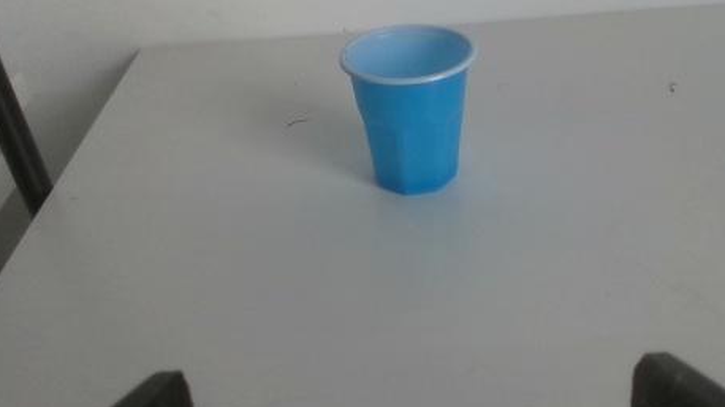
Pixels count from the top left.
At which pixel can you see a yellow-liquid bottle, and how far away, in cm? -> Not visible.
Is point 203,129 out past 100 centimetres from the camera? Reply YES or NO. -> NO.
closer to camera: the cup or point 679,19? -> The cup.
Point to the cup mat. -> Not visible.
